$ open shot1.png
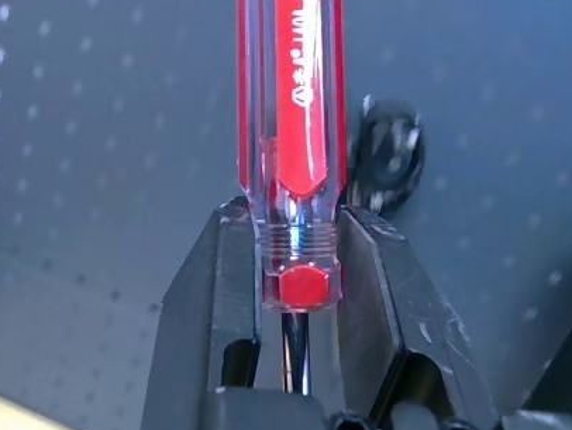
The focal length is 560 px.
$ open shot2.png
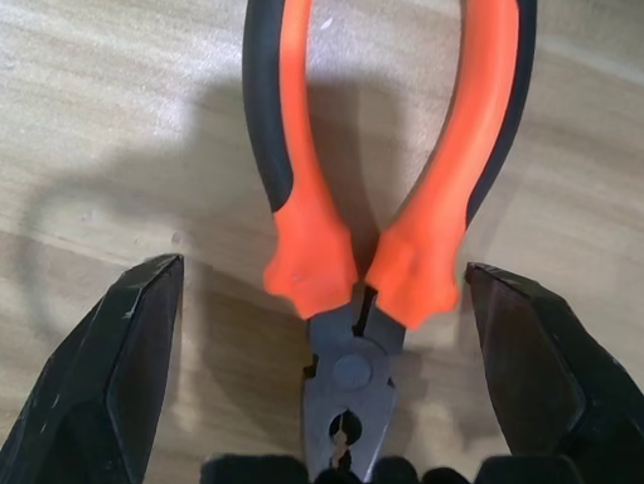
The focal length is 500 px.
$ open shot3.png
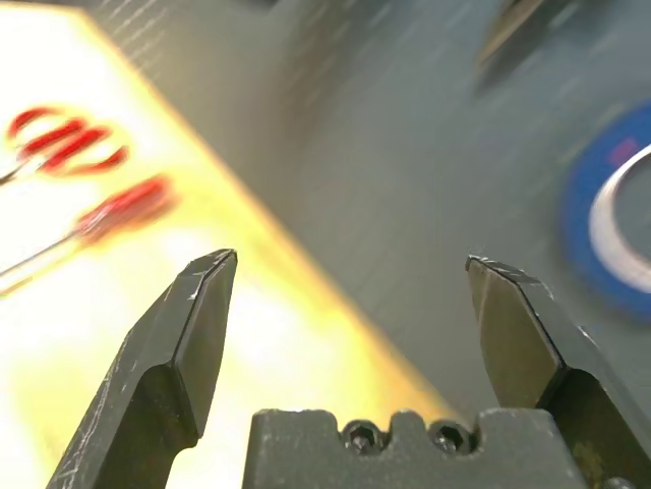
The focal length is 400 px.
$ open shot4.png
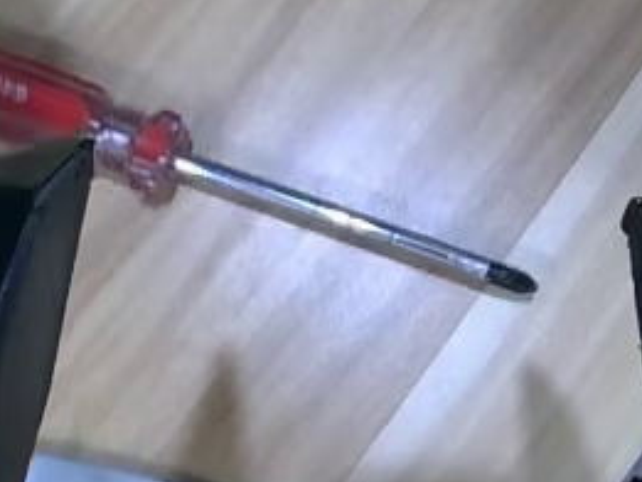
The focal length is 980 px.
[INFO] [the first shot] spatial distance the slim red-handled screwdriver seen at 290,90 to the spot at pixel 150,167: 21 cm
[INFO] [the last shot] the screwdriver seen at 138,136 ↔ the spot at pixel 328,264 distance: 6 cm
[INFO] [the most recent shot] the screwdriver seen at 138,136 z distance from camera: 25 cm
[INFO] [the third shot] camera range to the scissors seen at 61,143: 37 cm
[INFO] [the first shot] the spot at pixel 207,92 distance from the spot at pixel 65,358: 23 cm
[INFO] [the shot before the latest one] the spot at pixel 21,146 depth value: 35 cm
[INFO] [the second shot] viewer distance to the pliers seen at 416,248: 11 cm
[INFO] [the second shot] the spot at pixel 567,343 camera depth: 9 cm
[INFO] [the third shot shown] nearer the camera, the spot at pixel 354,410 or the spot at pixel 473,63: The spot at pixel 473,63
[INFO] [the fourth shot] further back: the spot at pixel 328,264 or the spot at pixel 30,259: The spot at pixel 328,264
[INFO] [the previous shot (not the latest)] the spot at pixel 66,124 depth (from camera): 38 cm
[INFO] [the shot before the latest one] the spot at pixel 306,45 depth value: 30 cm
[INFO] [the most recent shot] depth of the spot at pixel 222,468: 24 cm
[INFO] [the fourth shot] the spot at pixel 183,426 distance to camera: 25 cm
